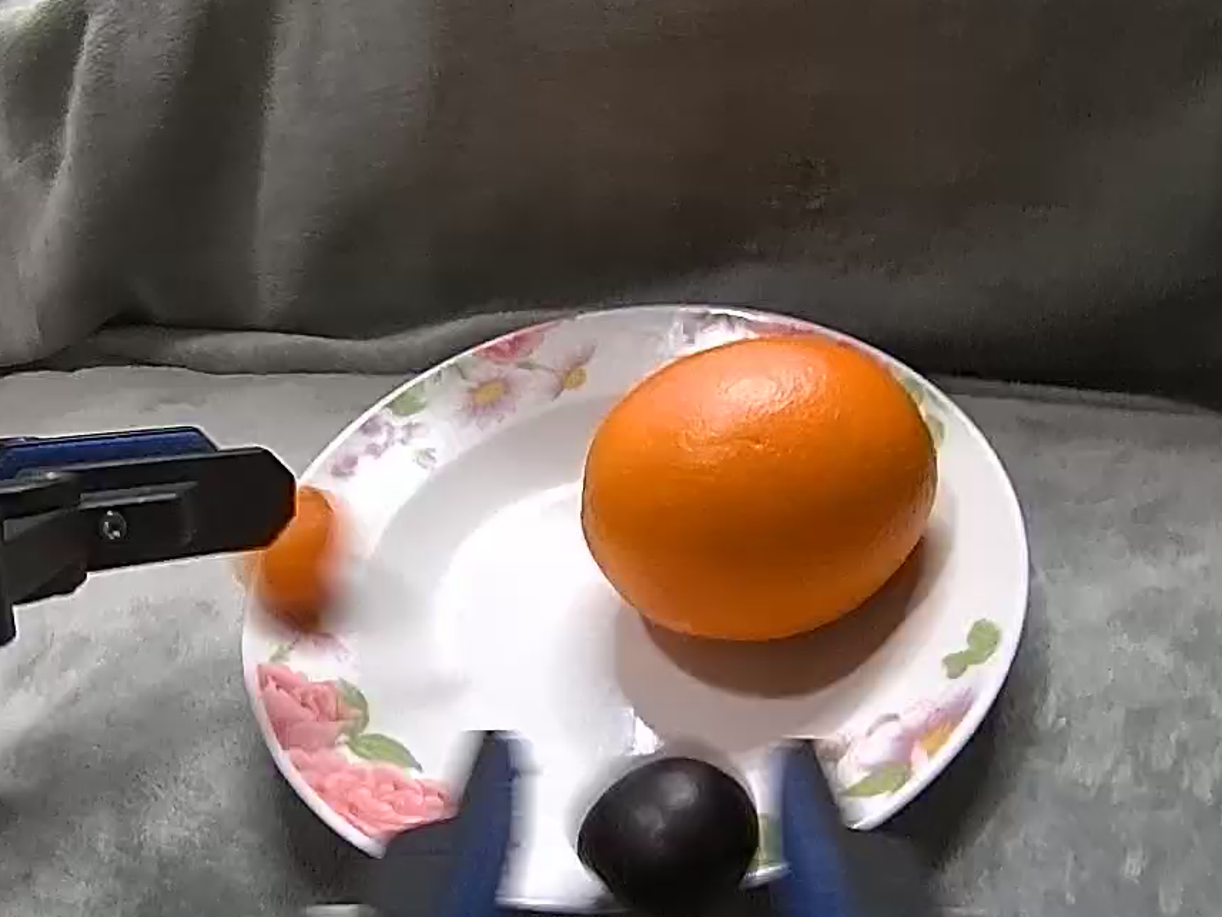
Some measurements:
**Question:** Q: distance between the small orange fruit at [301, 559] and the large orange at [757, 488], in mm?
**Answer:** About 104 millimetres apart.

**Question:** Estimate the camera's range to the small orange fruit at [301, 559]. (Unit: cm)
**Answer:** The camera is 19.0 centimetres from the small orange fruit at [301, 559].

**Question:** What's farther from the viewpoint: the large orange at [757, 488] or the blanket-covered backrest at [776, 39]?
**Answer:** the blanket-covered backrest

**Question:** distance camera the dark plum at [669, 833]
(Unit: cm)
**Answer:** It's 11.2 centimetres away.

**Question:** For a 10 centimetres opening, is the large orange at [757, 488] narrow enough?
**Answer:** Yep.

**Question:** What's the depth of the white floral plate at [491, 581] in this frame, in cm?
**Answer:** Depth: 22.3 centimetres.

